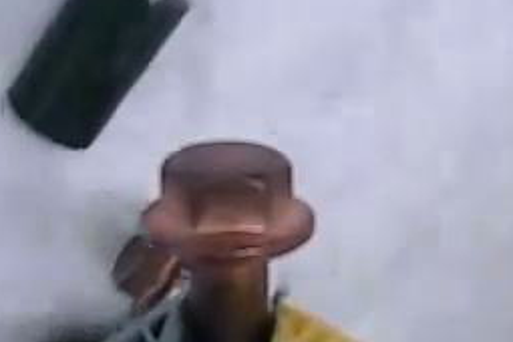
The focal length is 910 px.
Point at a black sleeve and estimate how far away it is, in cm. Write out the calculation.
Position in the image: (99, 43)
Edges: (50, 18), (139, 77)
Size in pixels = sqrt((139 - 50)**2 + (77 - 18)**2) = 107 px
Real size ~ 1.8 cm
Depth = focal length * real size / size in pixels = 910 * 1.8 / 107 = 15.3 cm
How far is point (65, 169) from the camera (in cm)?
18.2
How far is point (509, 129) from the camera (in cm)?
17.6
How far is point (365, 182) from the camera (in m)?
0.182
